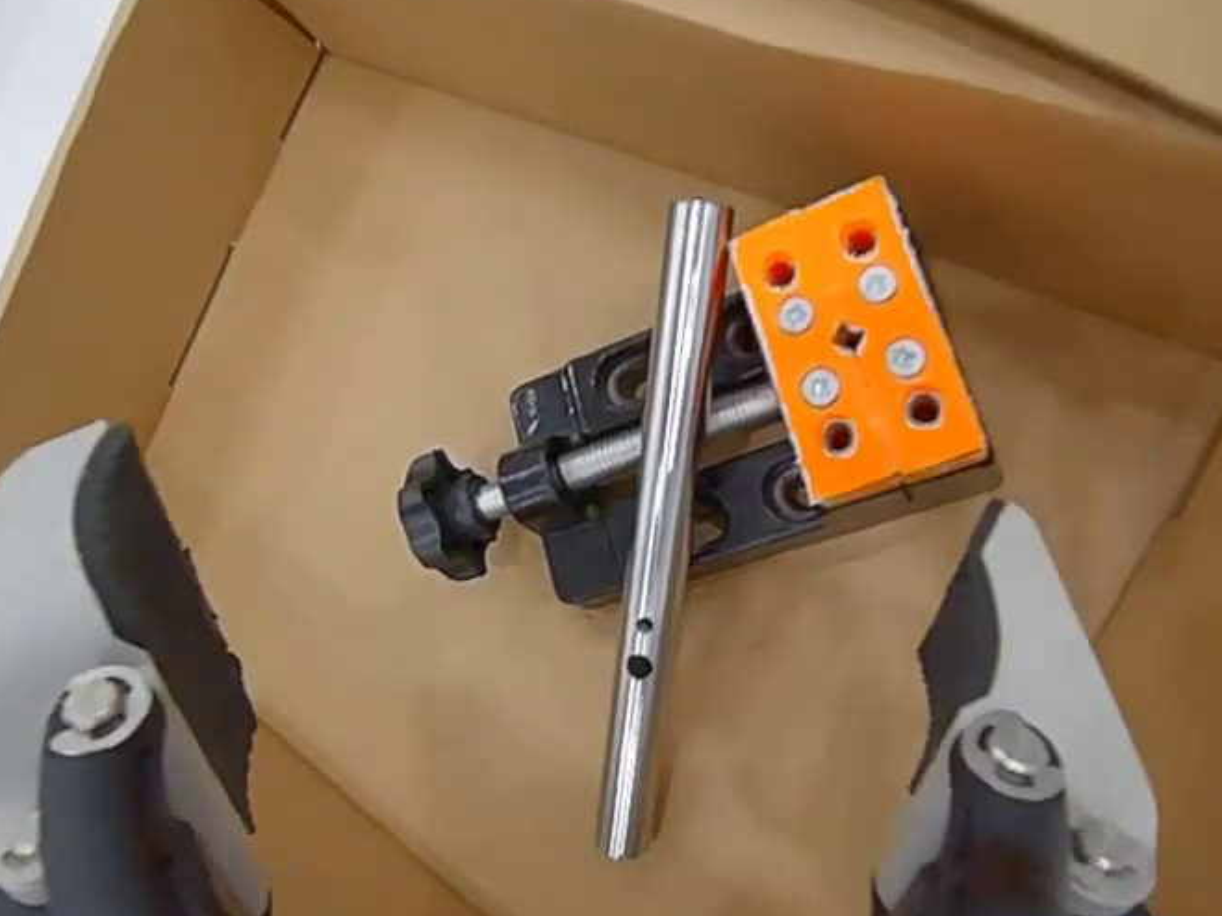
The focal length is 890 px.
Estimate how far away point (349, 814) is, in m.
0.25
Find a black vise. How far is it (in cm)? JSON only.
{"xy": [566, 555], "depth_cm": 21.5}
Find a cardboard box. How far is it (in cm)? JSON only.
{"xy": [288, 225], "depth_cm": 29.3}
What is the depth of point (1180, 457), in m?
0.18
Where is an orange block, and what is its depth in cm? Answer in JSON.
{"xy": [863, 338], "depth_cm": 16.0}
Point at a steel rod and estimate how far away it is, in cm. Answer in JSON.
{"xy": [659, 523], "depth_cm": 18.8}
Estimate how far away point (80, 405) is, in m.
0.28
